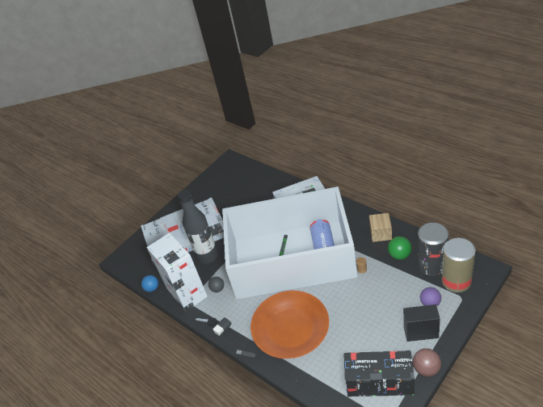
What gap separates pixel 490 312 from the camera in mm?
2338

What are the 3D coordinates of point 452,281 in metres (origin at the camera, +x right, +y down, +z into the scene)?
(0.407, 0.175, 1.311)

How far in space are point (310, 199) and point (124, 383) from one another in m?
1.37

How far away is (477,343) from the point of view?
2252mm

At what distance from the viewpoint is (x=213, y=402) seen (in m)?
2.26

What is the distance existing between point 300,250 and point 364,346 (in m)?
0.32

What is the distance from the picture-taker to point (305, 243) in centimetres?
151.3

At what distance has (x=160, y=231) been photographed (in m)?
1.61

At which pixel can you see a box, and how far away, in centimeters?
(379,374), 115.4 centimeters

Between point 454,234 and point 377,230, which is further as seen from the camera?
point 454,234

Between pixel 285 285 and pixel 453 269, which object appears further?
pixel 285 285

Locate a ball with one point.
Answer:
(427, 362)

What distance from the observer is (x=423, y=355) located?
1.18 m

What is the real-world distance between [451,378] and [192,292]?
1.23 m

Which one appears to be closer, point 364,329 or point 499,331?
point 364,329

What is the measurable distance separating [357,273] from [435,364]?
315mm

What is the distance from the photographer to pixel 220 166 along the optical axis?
179.4 centimetres

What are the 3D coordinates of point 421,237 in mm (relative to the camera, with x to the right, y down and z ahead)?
(337, 77, 1313)

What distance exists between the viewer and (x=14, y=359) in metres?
2.56
